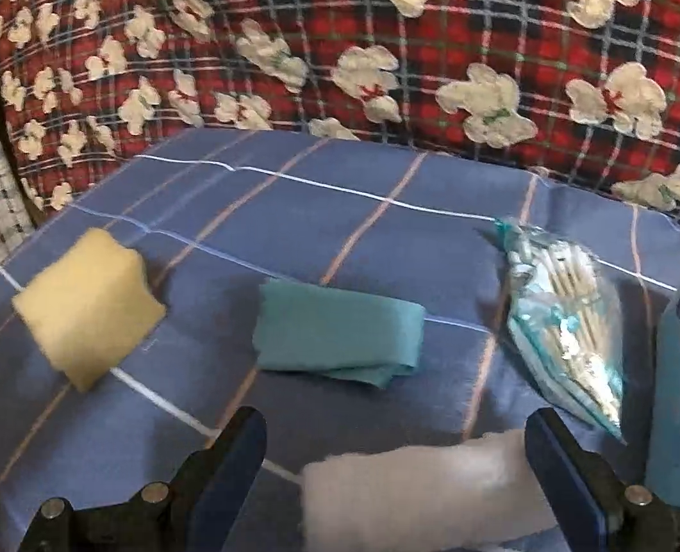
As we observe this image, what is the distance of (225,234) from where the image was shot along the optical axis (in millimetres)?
242

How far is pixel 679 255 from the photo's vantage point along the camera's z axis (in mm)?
210

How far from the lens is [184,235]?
24.4 centimetres

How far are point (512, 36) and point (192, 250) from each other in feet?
0.829

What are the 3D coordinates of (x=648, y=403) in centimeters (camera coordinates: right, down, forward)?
(14.0, 5.7, 13.2)

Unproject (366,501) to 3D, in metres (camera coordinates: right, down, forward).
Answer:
(0.006, 0.061, 0.095)

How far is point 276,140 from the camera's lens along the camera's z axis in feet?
1.155

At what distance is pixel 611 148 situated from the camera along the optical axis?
9.24 inches

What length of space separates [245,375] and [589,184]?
0.943 feet

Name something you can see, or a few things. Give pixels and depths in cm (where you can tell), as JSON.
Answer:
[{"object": "folded teal cloth", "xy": [336, 337], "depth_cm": 16.3}, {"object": "white cotton roll", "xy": [422, 497]}]

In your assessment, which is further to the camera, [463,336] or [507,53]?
[507,53]

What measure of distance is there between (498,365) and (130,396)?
16.5cm

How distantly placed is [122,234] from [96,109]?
1.191 ft

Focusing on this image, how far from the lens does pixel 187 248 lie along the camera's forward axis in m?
0.233

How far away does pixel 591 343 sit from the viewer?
131mm

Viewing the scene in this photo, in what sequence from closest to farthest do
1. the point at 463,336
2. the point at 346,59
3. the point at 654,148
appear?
the point at 463,336 < the point at 654,148 < the point at 346,59

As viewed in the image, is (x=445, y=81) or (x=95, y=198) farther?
(x=95, y=198)

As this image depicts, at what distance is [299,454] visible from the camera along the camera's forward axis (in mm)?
134
